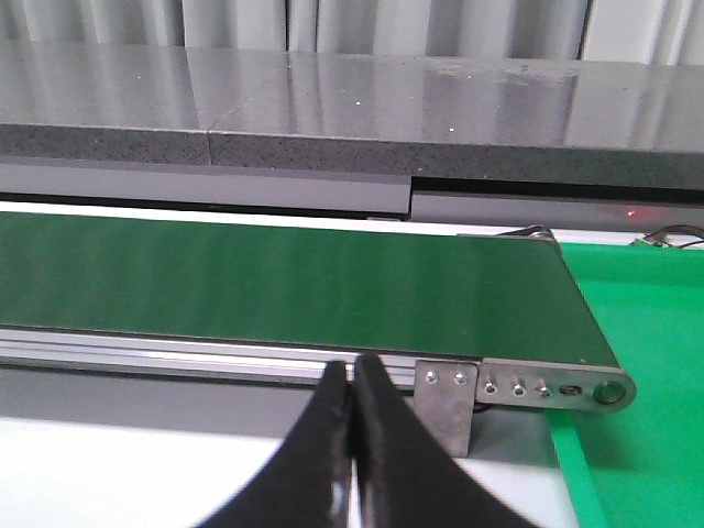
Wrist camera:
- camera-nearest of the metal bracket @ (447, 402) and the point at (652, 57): The metal bracket @ (447, 402)
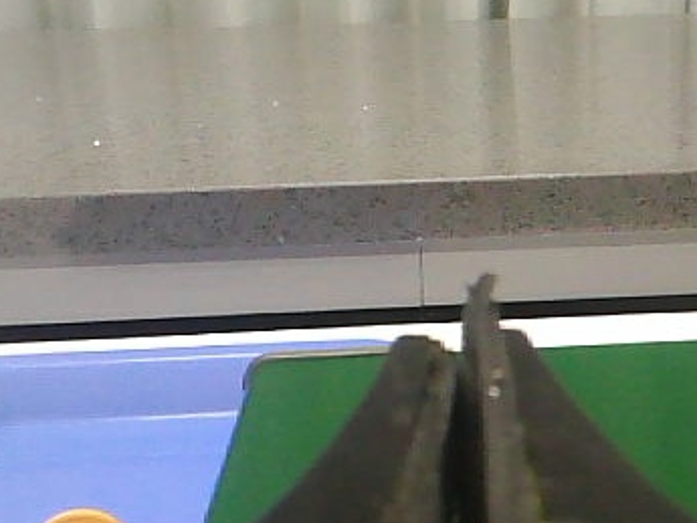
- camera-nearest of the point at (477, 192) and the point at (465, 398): The point at (465, 398)
